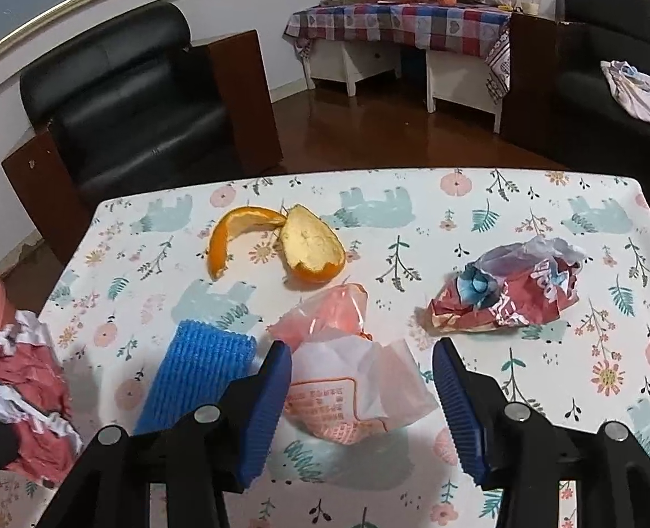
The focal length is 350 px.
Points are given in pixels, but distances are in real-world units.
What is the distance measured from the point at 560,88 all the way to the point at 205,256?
1208 mm

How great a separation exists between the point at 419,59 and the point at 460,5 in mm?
690

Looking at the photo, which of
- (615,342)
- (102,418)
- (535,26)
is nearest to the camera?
(615,342)

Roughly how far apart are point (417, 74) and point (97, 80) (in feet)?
5.755

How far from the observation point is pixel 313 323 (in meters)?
0.140

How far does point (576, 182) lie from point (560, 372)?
165mm

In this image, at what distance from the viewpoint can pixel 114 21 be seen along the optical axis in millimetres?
1030

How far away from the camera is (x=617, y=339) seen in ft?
0.448

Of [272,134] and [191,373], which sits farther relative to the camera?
[272,134]

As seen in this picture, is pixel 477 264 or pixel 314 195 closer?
pixel 477 264

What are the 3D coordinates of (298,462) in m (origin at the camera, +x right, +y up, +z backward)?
(-0.014, -0.088, -0.136)

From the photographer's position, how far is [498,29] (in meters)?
0.934

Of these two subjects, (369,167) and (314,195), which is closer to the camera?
(314,195)

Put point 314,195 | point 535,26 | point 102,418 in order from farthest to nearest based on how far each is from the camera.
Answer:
point 535,26 → point 314,195 → point 102,418

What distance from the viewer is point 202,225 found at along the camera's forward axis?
26.4 centimetres

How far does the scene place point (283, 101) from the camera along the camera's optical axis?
1.899m

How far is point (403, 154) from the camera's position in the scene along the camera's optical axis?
4.085ft

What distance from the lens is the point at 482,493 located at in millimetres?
109

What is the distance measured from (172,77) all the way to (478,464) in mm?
1550

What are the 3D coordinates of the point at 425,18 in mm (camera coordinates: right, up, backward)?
(384, 1011, -1120)

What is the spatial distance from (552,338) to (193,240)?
251 mm

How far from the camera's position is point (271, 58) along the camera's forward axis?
5.731ft

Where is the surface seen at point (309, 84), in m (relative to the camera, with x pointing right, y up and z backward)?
(-0.119, 1.122, -1.976)
